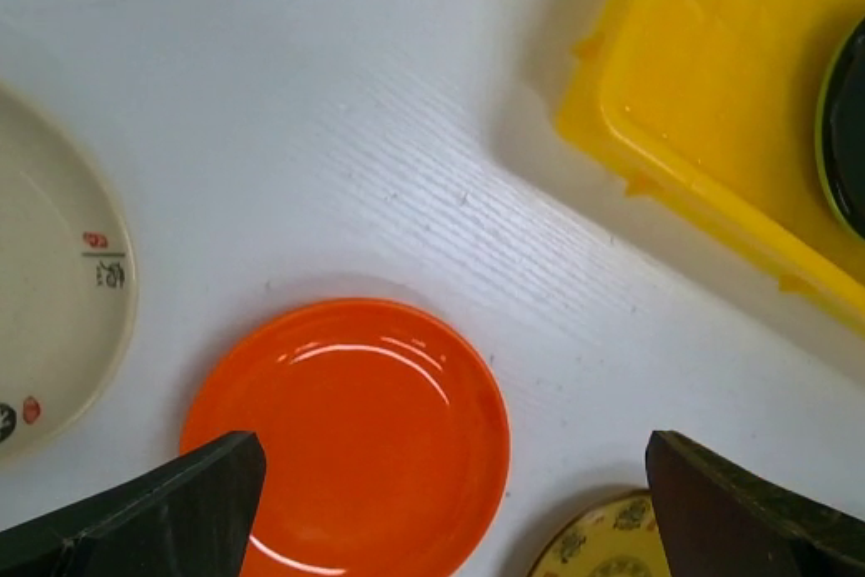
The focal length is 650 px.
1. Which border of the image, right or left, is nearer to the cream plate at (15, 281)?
left
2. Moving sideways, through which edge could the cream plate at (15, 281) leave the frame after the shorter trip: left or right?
left
